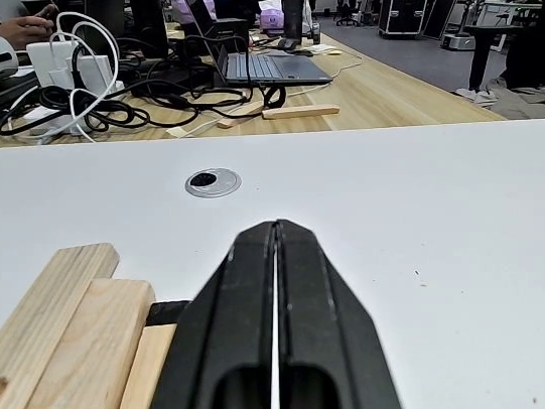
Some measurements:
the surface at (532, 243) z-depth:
24 centimeters
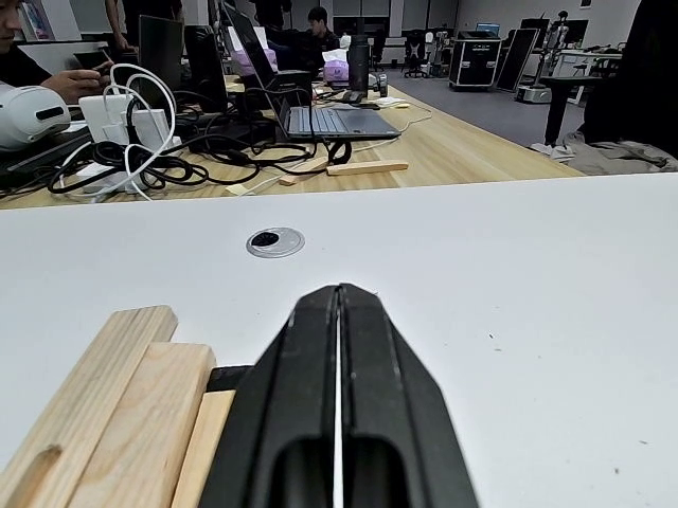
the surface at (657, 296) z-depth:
24 centimeters
